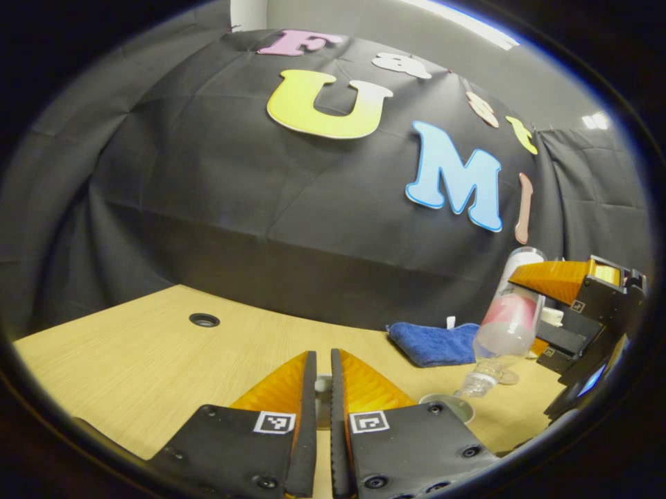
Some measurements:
Taking 74 cm as the threshold, is the point at 417,353 beyond it from the camera? True or false? -> false
Give the depth of the point at 446,378 relative to the camera. -> 30.2 cm
At what distance from the camera does the point at 250,276 appear? -> 48.5 cm
Please give distance of the point at 205,213 from the point at 353,143. -> 42.4 cm
Do you think the point at 377,151 or the point at 205,213 is closer to the camera? -> the point at 205,213
I'd like the distance from the camera to the point at 353,143. -> 52.3 cm
depth of the point at 163,327 -> 24.6 cm
Could you tell me how far apart the point at 163,327 and the point at 446,378 really are? -> 49.3 cm
